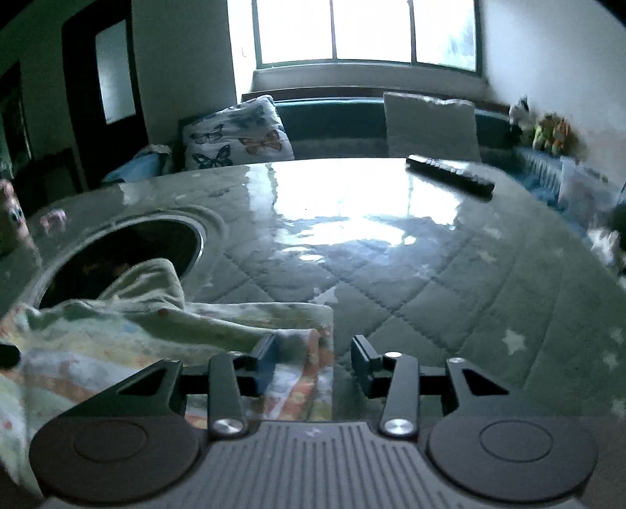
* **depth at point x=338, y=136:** 168.1 cm
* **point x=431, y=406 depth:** 12.4 cm
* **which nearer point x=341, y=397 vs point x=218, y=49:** point x=341, y=397
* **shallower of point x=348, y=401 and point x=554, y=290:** point x=348, y=401
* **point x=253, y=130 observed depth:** 151.2 cm
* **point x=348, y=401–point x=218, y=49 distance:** 216.8 cm
